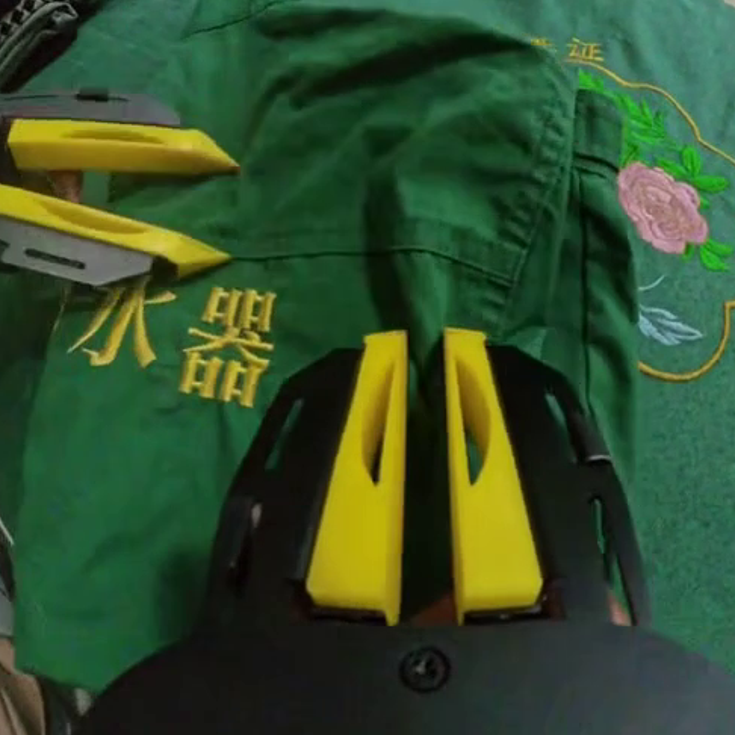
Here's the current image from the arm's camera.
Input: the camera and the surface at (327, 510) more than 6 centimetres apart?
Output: Yes
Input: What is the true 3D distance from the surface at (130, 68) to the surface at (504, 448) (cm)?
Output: 38.2 centimetres
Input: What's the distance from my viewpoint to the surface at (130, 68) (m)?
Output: 0.263 metres
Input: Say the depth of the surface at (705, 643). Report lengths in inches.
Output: 4.8 inches
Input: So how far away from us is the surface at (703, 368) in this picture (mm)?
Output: 150 millimetres
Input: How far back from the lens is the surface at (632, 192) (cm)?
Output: 18.4 centimetres
